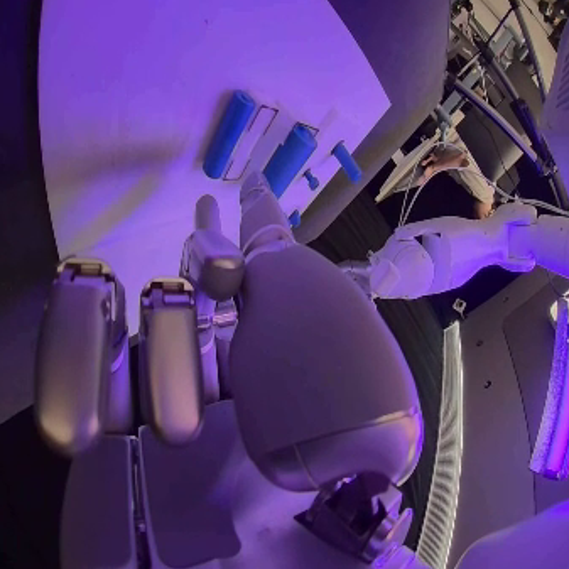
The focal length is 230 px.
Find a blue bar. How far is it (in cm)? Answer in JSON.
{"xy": [238, 112], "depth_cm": 12.2}
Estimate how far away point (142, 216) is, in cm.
15.2
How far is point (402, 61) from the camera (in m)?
0.203
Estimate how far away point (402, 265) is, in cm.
34.2
